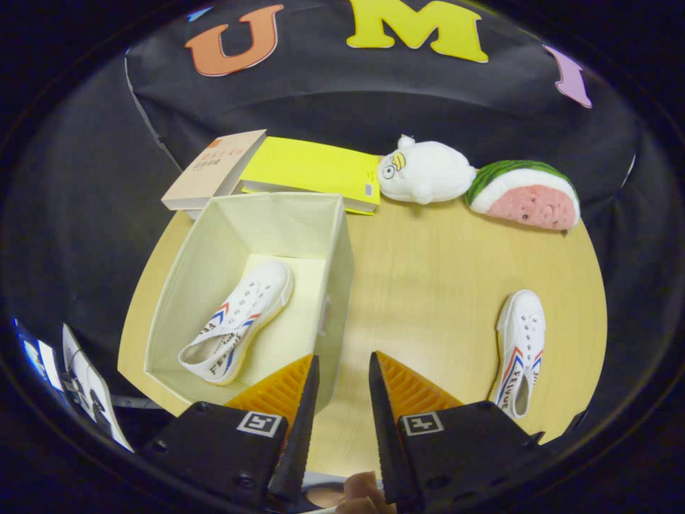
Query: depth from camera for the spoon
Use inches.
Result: I can't find the spoon in this picture.
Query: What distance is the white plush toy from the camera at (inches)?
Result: 14.6 inches
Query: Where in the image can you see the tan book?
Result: (213, 171)
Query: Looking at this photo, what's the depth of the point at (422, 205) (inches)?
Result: 17.9 inches
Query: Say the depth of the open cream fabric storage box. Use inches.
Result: 11.3 inches
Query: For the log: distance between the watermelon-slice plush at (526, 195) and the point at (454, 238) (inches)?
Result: 7.5 inches
